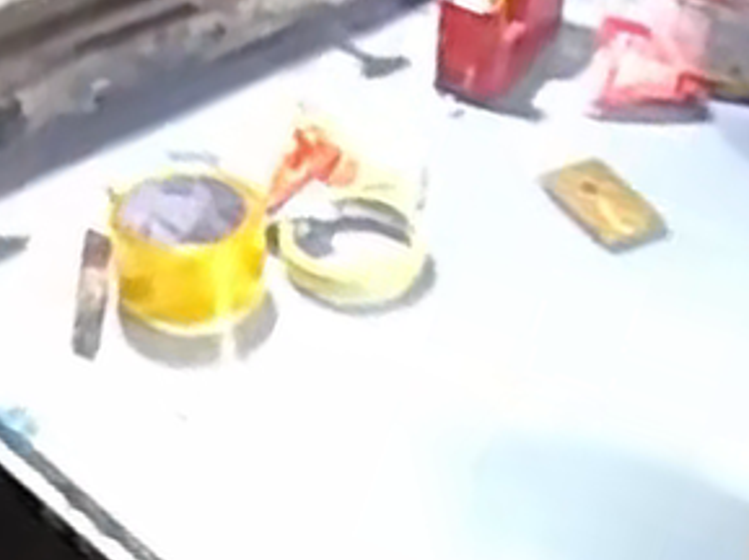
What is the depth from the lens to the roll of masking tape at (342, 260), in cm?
126.7
